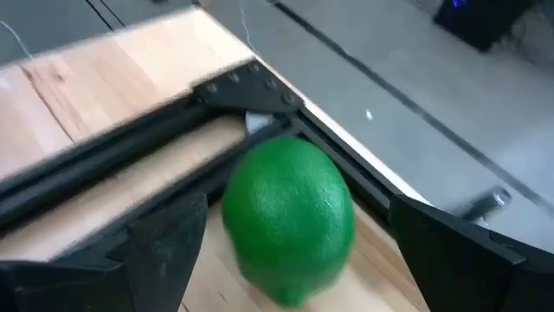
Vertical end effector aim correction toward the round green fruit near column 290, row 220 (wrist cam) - Down.
